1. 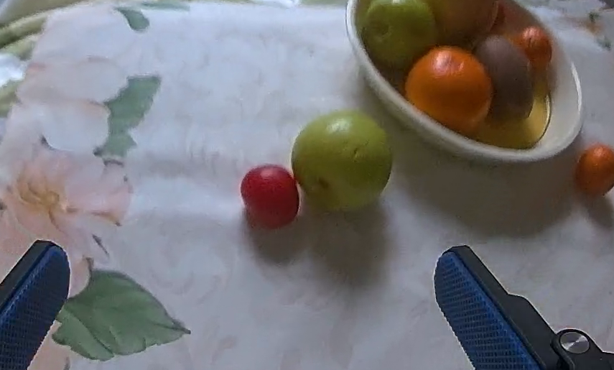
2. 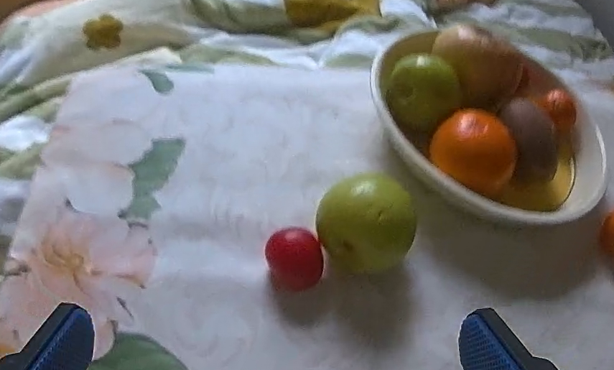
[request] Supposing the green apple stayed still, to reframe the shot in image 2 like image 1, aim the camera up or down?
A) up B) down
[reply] B)
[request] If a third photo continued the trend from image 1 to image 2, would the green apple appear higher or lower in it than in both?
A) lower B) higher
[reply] A)
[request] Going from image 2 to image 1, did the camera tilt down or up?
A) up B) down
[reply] B)
